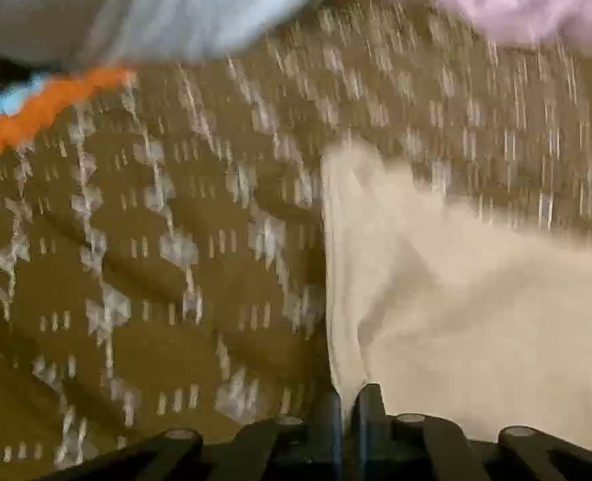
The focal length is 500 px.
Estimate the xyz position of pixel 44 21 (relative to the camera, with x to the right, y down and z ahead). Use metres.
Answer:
(-0.311, -0.268, 0.513)

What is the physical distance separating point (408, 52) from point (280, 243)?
0.507 meters

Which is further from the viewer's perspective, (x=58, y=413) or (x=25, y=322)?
(x=25, y=322)

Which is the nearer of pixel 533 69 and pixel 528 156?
pixel 528 156

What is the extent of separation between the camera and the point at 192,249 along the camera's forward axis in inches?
14.38

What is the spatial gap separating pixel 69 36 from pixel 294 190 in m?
0.384

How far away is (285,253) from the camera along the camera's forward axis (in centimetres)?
37.2

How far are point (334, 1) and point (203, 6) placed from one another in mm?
397

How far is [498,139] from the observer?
22.46 inches

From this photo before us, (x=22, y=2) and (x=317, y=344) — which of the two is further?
(x=22, y=2)

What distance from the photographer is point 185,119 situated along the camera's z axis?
0.528 metres

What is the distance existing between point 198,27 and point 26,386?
1.791ft

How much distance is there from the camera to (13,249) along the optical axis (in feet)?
1.109

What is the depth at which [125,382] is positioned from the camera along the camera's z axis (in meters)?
0.261

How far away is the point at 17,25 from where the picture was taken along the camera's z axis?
49.6cm

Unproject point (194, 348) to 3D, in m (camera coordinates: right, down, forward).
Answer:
(-0.061, 0.064, 0.291)

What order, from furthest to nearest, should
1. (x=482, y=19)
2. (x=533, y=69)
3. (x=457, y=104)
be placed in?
(x=482, y=19)
(x=533, y=69)
(x=457, y=104)

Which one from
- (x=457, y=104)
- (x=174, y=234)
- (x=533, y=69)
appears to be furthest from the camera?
(x=533, y=69)

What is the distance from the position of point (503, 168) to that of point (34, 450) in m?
0.511

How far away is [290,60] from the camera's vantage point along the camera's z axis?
669 millimetres

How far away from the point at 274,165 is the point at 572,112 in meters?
0.502

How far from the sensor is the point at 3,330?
0.277 m

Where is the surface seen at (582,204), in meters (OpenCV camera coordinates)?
(0.310, -0.045, 0.480)
